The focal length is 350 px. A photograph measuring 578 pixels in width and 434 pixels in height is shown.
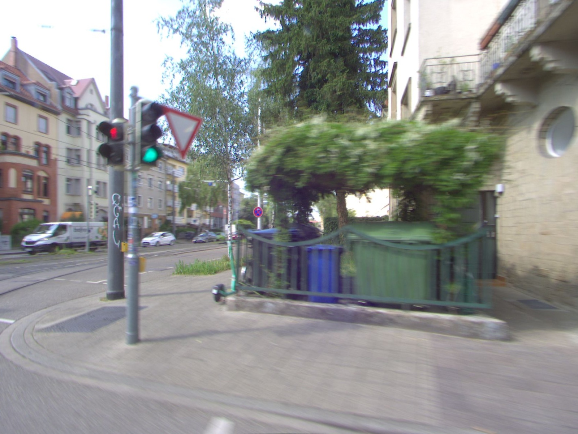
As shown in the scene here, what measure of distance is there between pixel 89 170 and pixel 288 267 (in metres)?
44.8

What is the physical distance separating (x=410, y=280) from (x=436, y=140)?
6.46 feet

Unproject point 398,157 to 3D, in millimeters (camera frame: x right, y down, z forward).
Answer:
(1566, -823, 5124)

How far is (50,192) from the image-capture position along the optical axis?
130 ft

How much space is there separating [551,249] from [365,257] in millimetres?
4190

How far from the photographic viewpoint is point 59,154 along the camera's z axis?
40.7 m

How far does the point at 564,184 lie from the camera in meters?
6.53

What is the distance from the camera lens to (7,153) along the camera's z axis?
33278 millimetres

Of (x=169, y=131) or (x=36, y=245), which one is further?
(x=36, y=245)

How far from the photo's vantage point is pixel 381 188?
206 inches

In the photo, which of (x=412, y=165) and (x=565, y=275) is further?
(x=565, y=275)

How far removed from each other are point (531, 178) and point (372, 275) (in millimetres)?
4853

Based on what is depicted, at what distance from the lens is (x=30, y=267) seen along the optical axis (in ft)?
46.4

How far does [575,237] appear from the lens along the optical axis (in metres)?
6.19

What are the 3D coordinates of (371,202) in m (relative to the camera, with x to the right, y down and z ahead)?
(2.16, -0.37, 9.28)

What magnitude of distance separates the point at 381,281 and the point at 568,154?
4.23 meters

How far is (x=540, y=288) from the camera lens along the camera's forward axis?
23.9 ft

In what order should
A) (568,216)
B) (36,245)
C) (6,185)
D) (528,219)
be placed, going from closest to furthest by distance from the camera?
(568,216) → (528,219) → (36,245) → (6,185)

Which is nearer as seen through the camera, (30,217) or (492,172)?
(492,172)

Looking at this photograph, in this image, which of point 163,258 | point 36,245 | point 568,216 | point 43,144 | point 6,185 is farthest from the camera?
point 43,144

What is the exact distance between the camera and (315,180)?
19.1 feet

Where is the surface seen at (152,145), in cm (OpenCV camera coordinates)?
(-180, -91, 467)

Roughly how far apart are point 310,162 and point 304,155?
23 centimetres
